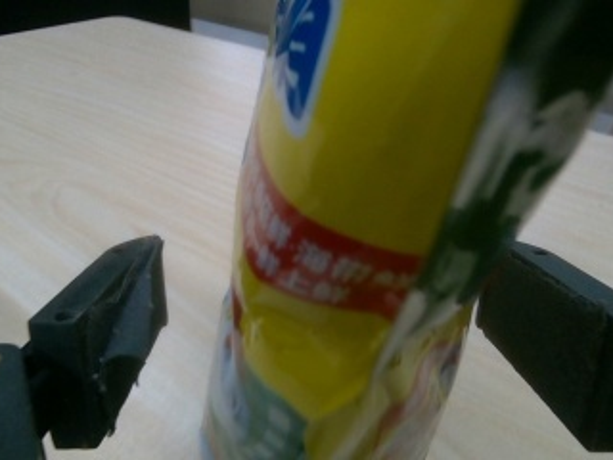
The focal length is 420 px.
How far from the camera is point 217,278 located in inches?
8.12

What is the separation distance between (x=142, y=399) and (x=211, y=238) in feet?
0.318

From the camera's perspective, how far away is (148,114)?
0.349 metres

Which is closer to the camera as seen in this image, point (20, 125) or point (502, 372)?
point (502, 372)

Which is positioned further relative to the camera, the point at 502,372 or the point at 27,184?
the point at 27,184

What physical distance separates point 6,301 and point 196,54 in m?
0.380

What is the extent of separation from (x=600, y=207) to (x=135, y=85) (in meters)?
0.400

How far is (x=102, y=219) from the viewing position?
0.773 feet

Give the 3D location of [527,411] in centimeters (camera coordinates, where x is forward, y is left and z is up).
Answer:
(16.6, -8.6, -7.1)

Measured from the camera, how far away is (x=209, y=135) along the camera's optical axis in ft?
1.070

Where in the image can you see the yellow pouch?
(357,221)

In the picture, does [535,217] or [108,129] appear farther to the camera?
[108,129]

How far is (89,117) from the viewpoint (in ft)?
1.104

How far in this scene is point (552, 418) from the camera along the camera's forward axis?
0.165 metres

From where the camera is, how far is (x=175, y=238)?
0.227 metres

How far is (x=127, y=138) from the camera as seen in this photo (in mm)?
313

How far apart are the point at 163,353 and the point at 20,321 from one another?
6.8 cm

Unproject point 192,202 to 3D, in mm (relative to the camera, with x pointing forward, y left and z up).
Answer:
(255, 71, 17)
